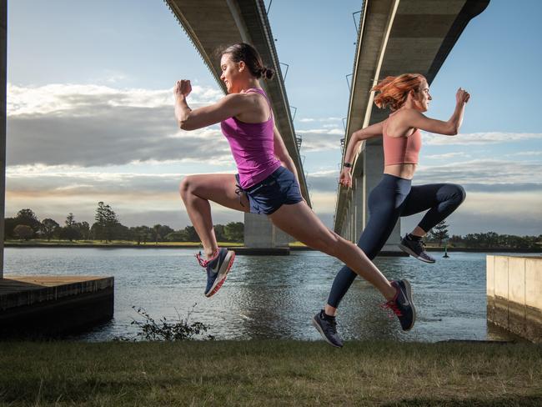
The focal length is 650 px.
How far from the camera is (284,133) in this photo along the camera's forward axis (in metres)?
55.3

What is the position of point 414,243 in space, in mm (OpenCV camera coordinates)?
(786, 221, 3564)

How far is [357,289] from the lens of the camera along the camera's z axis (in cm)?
4216

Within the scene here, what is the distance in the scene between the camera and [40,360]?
11000 mm

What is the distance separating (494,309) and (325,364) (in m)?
17.8

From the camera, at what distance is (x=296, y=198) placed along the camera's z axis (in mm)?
3150

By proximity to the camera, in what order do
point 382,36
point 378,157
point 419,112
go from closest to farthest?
point 419,112 → point 382,36 → point 378,157

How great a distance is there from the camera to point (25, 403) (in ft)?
24.4

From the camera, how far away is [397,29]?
26500mm

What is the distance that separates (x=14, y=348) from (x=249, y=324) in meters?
13.7

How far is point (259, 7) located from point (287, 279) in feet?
96.6

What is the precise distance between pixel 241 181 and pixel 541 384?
23.1 feet

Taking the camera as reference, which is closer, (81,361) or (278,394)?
(278,394)

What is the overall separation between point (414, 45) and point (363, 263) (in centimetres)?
2617

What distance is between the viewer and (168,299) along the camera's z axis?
3753 cm

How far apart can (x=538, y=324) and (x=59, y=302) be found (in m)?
14.9

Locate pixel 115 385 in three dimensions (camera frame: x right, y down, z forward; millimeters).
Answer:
(-2022, 2369, 8484)

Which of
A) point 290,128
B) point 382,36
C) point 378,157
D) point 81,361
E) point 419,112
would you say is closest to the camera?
point 419,112

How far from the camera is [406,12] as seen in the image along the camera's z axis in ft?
82.3

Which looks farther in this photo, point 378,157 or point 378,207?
point 378,157

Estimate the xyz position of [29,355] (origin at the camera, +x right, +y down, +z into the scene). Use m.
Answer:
(-4.35, 2.74, 11.76)

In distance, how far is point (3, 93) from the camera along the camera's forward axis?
65.4 feet

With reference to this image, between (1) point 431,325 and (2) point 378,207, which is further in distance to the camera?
(1) point 431,325
